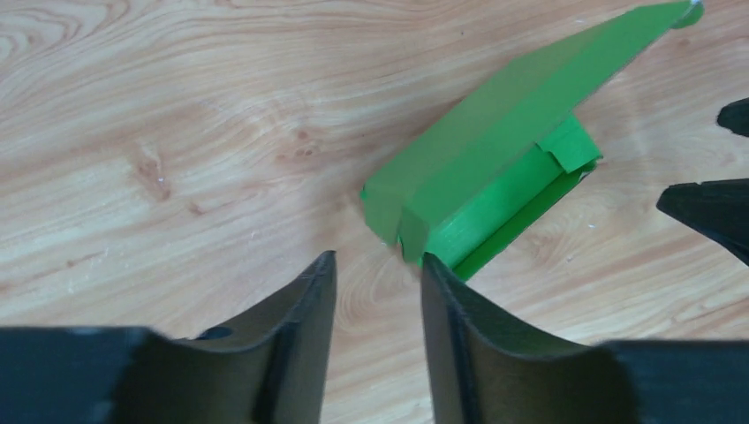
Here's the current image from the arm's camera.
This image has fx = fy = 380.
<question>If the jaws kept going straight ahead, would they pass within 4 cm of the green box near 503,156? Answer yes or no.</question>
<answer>No.</answer>
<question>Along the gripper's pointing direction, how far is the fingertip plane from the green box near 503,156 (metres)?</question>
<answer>0.022 m.</answer>
